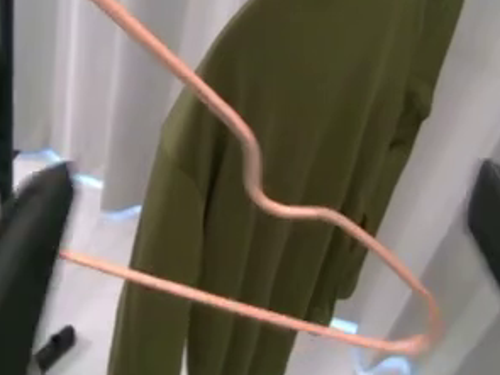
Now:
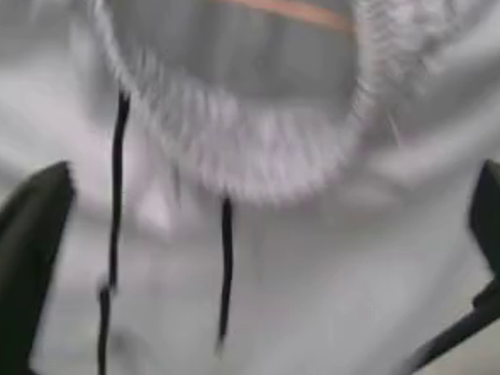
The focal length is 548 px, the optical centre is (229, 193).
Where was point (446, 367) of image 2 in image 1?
out of view
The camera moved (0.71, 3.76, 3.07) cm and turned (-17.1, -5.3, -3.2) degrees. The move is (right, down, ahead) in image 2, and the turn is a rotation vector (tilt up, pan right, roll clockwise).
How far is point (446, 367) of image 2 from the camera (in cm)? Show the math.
Same point in image 1: out of view, so can't triangulate
Depth ≈ 114.2 cm
